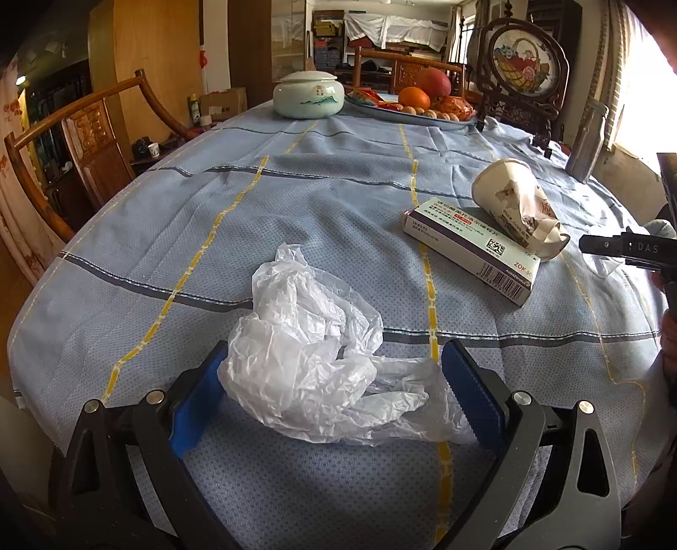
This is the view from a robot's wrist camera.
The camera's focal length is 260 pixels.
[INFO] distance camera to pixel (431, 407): 9.4 cm
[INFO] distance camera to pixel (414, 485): 7.2 cm
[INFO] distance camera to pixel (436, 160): 30.2 cm
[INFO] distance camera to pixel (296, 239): 17.5 cm
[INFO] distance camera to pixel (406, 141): 35.3 cm
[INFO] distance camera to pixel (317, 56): 364.4 cm
